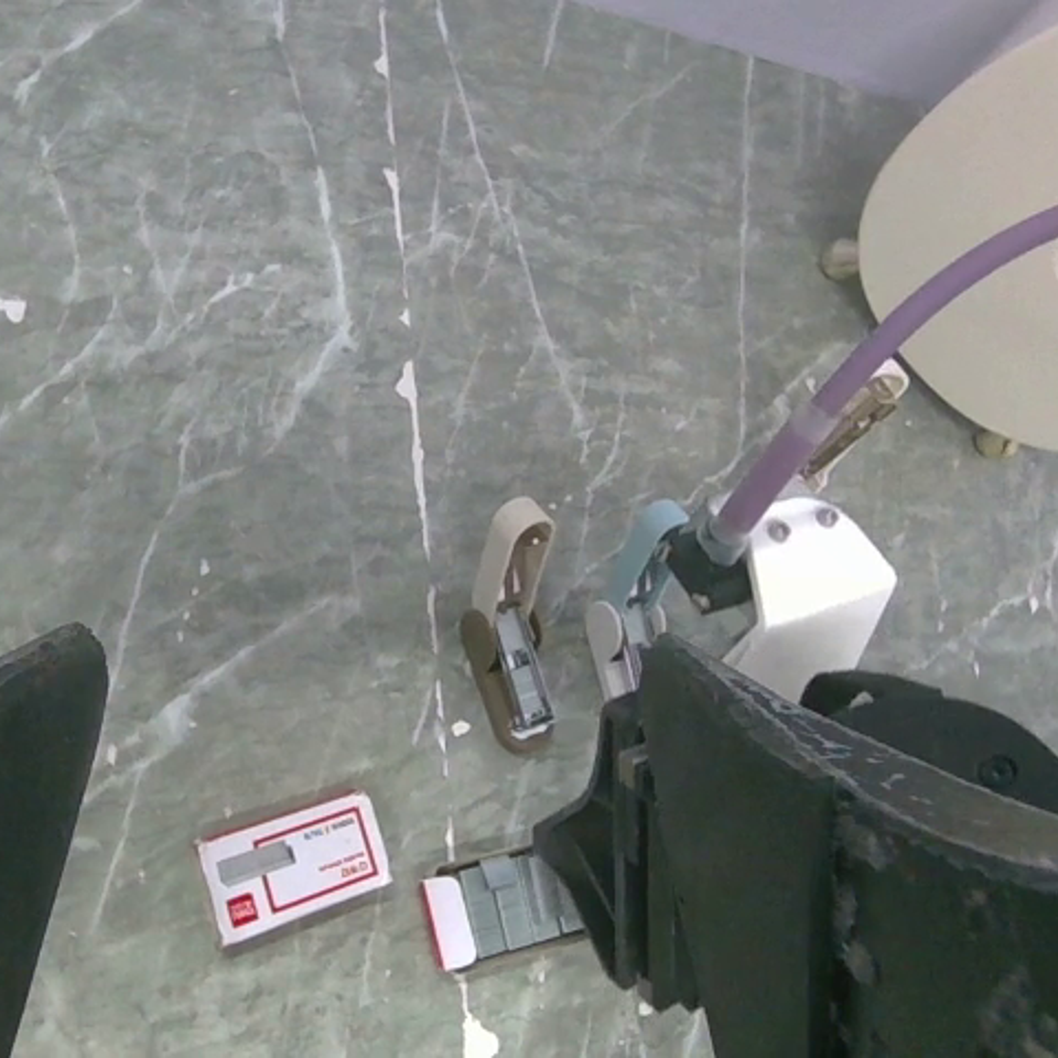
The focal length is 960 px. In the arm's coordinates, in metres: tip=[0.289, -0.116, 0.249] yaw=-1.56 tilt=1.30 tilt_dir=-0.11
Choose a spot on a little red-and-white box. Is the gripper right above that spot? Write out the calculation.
Little red-and-white box: at (289, 865)
Where the gripper would land: (148, 806)
Gap right in the image ≈ 0.052 m
Gap up in the image ≈ -0.020 m
Image right, in the arm's axes = (cos(yaw), sin(yaw)) = (cos(-1.56), sin(-1.56)) = (0.011, -1.000)
Image up, in the arm's axes = (-sin(yaw), cos(yaw)) = (1.000, 0.011)
Move = gap right * image right + gap up * image up = 0.052 * (0.011, -1.000) + (-0.020) * (1.000, 0.011) = (-0.019, -0.052) m
Goal = tip + move = (0.289, -0.116) + (-0.019, -0.052) = (0.270, -0.168) m
Length of the move = sqrt((-0.019)^2 + (-0.052)^2) = 0.055 m
Lined up (within 0.02 m)? 0.055 >= 0.02, so no
